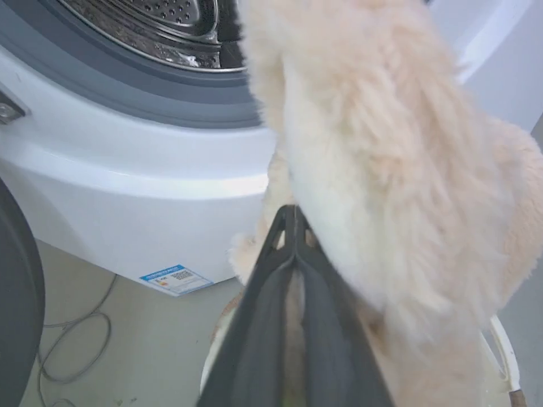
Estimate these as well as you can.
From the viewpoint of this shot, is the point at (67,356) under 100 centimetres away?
Yep.

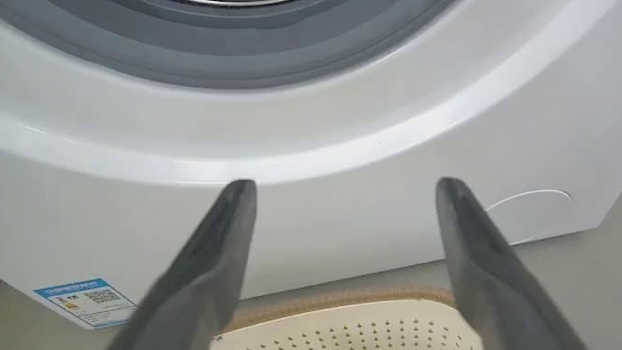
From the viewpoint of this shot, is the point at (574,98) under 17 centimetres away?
Nope.

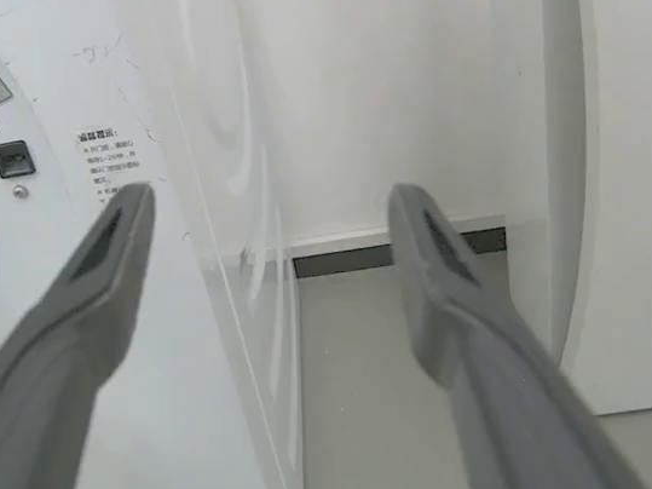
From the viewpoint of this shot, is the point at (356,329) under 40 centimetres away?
Nope.

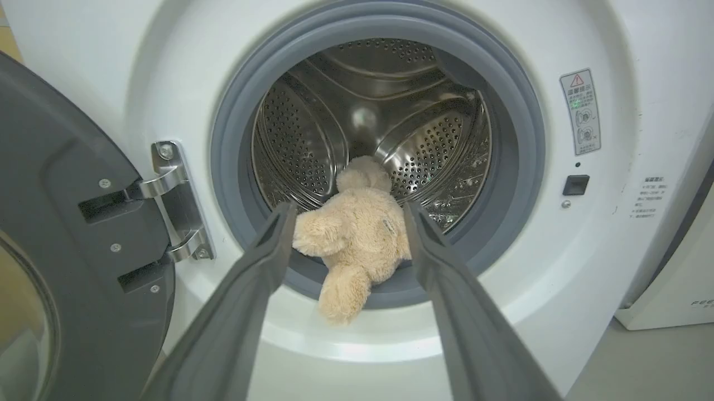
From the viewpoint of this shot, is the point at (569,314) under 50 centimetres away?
Yep.

